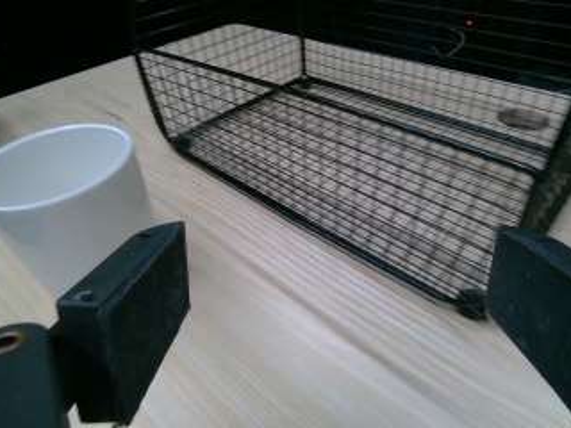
1. I'd like to know which is nearer the camera: the basket at 386,141 or the cup at 63,204.
The cup
2. What's the camera depth reading for the point at 297,143?
37.4 centimetres
3. Find the distance between the basket at 386,141 and the point at 297,143.
8.5 centimetres
4. Measure the straight-line distance from the point at 129,91 to the cup at 63,204.
39.8 centimetres
5. Could you estimate how far the point at 22,236 is from the camera?
16.7 centimetres
6. Give me the range from the camera to the point at 397,377.
19.6 centimetres
